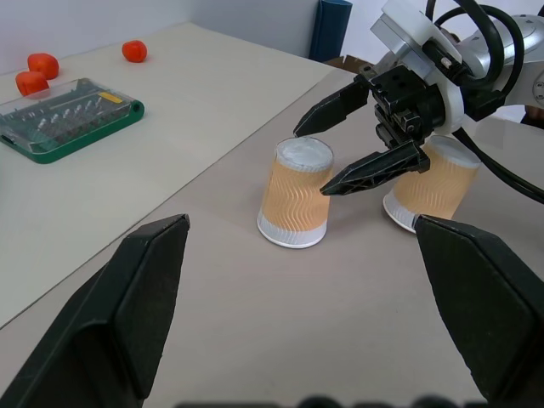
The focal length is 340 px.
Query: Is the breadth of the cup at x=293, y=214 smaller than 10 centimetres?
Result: yes
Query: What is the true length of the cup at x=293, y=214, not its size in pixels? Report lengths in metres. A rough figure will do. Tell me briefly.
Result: From one end to the other, the cup at x=293, y=214 is roughly 0.10 metres.
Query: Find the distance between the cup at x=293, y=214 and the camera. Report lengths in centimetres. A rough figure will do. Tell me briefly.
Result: In camera coordinates, the cup at x=293, y=214 has a depth of 29 centimetres.
